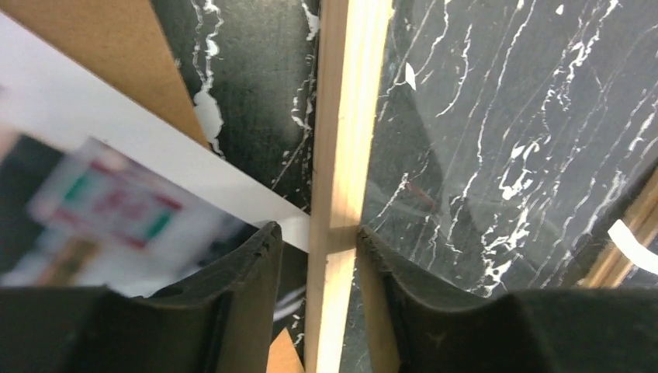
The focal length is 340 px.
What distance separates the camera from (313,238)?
0.158 metres

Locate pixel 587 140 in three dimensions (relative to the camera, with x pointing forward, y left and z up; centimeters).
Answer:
(21.8, -17.5, 3.3)

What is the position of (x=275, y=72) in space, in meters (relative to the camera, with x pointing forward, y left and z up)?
(0.118, 0.017, 0.041)

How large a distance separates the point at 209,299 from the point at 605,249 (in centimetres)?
40.5

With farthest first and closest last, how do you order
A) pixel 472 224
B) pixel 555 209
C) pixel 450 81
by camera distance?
1. pixel 555 209
2. pixel 472 224
3. pixel 450 81

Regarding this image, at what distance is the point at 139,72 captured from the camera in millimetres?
98

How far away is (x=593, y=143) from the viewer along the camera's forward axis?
0.223m

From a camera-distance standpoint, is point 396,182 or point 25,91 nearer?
point 25,91

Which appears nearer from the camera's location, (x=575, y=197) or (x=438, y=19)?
(x=438, y=19)

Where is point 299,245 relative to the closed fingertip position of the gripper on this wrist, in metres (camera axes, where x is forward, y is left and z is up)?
(0.012, 0.009, -0.009)

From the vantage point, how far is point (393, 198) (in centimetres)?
17.4

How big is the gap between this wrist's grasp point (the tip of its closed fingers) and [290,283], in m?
0.039

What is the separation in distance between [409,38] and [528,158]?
0.402 ft

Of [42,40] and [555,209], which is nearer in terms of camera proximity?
[42,40]

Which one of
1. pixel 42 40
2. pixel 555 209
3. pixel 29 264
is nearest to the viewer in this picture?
pixel 42 40

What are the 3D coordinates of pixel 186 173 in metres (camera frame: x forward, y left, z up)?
(0.118, 0.048, 0.006)

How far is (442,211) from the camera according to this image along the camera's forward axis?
0.196 metres

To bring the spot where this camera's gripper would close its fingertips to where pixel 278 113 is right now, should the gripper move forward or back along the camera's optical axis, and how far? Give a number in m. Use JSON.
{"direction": "back", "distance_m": 0.023}

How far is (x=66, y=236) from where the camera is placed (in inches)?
4.47

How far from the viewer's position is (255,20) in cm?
10.7

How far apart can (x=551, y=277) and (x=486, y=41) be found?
26.2 centimetres

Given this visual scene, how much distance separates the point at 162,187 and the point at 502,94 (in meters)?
0.161

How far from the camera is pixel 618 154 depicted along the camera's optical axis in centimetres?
24.4

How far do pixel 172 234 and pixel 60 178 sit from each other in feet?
0.133

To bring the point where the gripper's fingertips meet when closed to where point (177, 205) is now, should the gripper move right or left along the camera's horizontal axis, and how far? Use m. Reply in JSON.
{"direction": "left", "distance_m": 0.051}

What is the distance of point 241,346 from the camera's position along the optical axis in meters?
0.075

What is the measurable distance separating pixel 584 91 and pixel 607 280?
0.869ft
